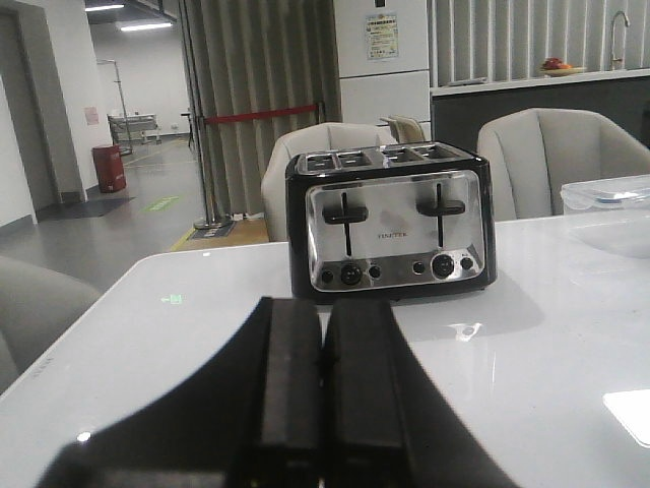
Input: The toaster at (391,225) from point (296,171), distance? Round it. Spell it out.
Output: fourteen centimetres
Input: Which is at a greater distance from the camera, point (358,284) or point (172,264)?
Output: point (172,264)
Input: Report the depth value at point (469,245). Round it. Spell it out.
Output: sixty centimetres
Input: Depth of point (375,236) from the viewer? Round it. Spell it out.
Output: sixty centimetres
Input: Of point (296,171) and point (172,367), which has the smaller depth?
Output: point (172,367)
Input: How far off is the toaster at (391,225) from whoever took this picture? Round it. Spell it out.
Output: fifty-nine centimetres
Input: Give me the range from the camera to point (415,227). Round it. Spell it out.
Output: sixty centimetres
